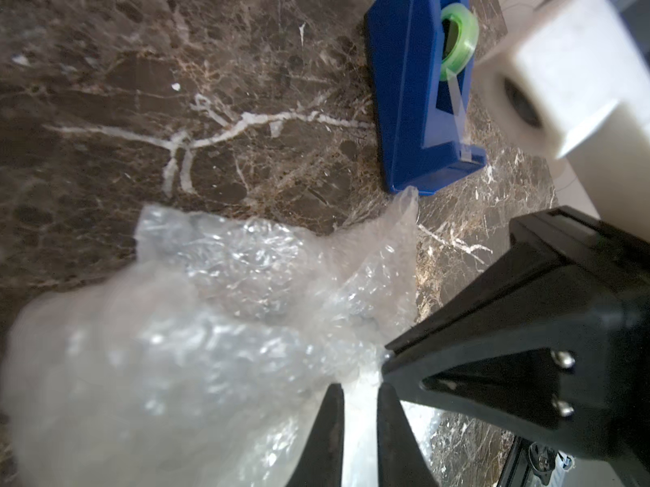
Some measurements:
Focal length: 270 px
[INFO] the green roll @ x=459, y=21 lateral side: right
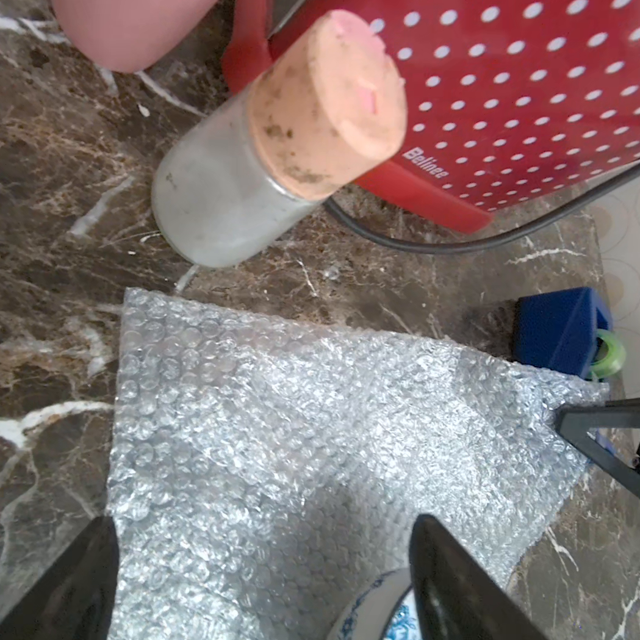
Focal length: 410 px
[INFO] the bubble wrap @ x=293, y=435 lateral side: right
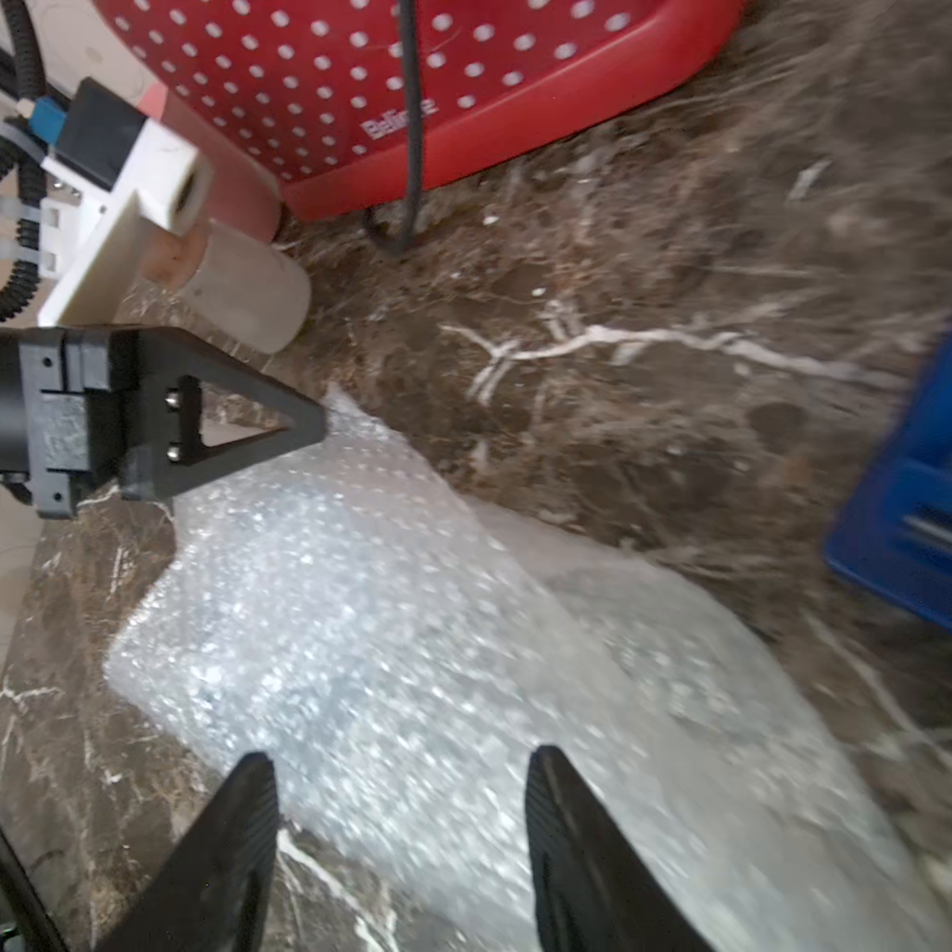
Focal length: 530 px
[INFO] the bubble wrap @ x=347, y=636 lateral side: left
